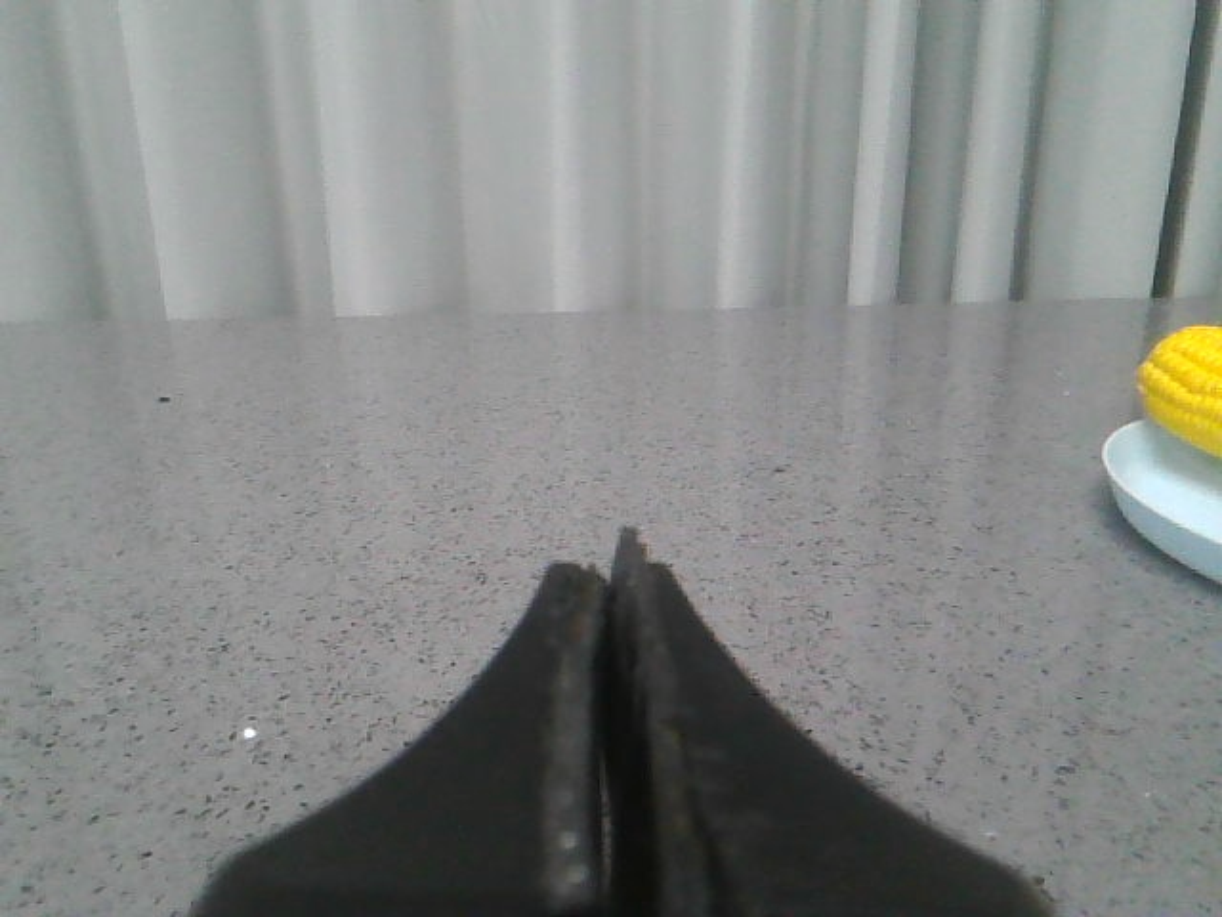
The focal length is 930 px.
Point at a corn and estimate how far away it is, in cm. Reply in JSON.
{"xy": [1180, 371], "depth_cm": 39.6}
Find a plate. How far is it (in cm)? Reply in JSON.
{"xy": [1165, 482], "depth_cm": 39.6}
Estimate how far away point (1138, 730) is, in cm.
25.7
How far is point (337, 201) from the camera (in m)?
0.715
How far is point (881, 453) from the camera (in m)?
0.451
